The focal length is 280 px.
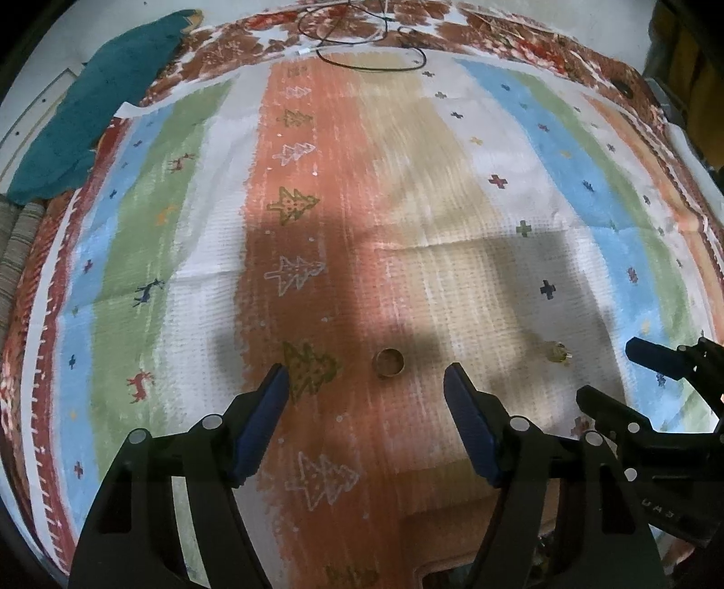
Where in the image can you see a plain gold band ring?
[388,364]

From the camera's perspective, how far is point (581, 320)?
17.7 cm

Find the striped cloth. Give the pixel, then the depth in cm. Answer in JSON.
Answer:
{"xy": [452, 181], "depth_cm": 22.4}

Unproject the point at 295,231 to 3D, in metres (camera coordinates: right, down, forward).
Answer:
(-0.054, -0.051, 0.201)

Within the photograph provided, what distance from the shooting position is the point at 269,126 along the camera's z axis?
0.820 feet

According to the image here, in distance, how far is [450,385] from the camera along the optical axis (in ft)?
0.359

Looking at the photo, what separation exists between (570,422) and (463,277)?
141mm

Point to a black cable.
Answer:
(371,69)

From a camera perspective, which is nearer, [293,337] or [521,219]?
[293,337]

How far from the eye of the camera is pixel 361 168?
0.227 metres

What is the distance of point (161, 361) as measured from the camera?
16.1 centimetres

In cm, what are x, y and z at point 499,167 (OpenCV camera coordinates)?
(13.3, -13.1, 23.3)

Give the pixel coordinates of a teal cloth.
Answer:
(91,104)

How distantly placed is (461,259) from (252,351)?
0.520 feet

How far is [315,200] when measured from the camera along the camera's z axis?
0.212 metres

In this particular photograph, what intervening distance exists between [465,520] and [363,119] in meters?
0.364

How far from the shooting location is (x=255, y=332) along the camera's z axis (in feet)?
0.555

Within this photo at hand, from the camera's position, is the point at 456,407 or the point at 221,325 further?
the point at 221,325

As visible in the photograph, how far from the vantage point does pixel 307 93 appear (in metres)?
0.276

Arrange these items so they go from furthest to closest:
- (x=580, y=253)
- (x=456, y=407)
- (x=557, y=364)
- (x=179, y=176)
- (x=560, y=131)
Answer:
(x=560, y=131), (x=179, y=176), (x=580, y=253), (x=557, y=364), (x=456, y=407)

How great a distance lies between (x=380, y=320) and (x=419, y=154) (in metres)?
0.166
